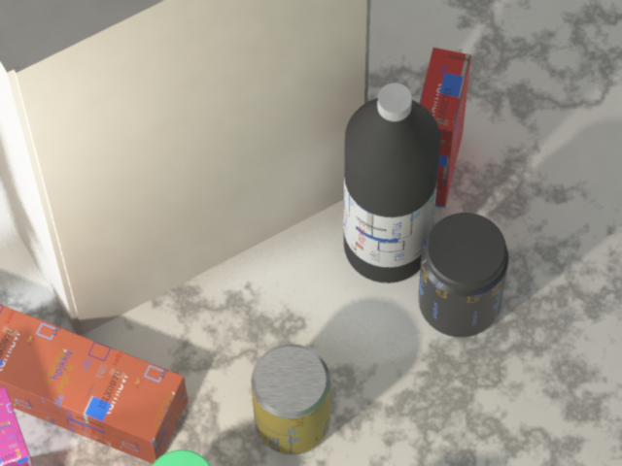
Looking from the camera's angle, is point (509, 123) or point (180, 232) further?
point (509, 123)

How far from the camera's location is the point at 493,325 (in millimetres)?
2314

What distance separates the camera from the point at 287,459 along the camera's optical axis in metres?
2.257

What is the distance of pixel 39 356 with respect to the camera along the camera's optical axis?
2230 mm

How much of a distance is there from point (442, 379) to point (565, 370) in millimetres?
120

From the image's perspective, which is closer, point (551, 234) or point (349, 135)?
point (349, 135)

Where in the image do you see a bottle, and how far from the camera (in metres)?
(390, 184), 2.130 metres

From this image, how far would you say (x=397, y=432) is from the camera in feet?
7.441

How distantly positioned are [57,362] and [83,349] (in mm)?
27

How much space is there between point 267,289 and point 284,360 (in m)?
0.163

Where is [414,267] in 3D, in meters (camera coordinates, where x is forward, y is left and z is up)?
(2.320, -0.103, -0.034)

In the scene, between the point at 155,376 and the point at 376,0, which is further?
the point at 376,0

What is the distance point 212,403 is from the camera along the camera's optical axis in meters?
2.282

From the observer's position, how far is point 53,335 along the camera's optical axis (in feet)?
7.345

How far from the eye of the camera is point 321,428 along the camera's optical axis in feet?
7.301

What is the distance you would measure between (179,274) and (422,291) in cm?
24.2

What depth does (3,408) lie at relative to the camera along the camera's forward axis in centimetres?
207.7

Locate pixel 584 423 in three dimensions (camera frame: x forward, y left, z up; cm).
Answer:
(227.0, -26.5, -18.5)
